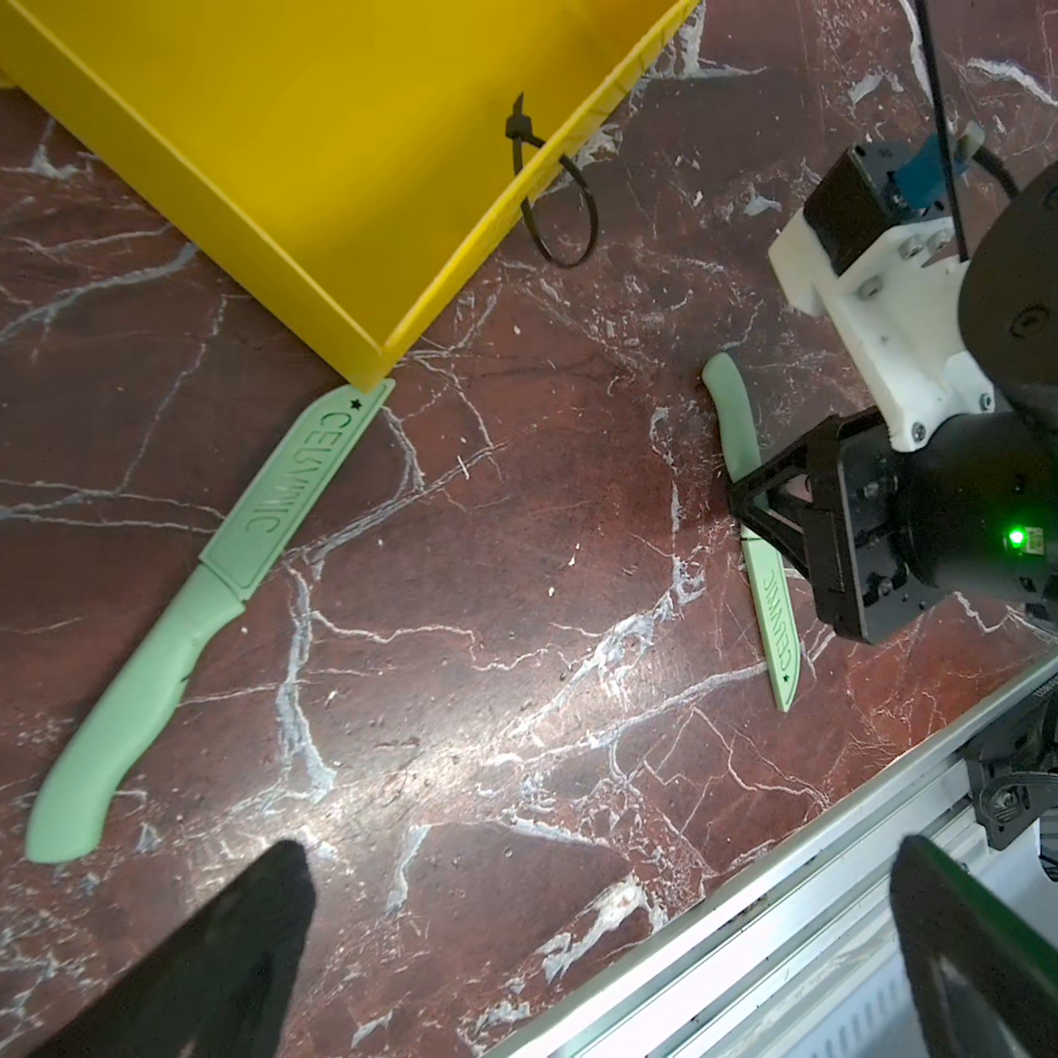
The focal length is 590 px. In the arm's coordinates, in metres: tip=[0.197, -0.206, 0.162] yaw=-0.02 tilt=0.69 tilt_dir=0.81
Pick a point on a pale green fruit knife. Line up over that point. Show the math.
Pale green fruit knife: pixel (126, 721)
Going straight down, the gripper lands at: (408, 675)
Error right in the picture ≈ -0.084 m
Error up in the picture ≈ -0.003 m
Picture right, in the arm's axes = (cos(yaw), sin(yaw)) = (cos(-0.02), sin(-0.02)) = (1.000, -0.020)
Picture up, in the arm's axes = (-sin(yaw), cos(yaw)) = (0.020, 1.000)
Move = error right * picture right + error up * picture up = -0.084 * (1.000, -0.020) + (-0.003) * (0.020, 1.000) = (-0.084, -0.001) m
Target = tip + move = (0.197, -0.206) + (-0.084, -0.001) = (0.113, -0.207) m
Distance to move = sqrt((-0.084)^2 + (-0.001)^2) = 0.084 m
Lined up before moving (within 0.02 m)? 0.084 >= 0.02, so no
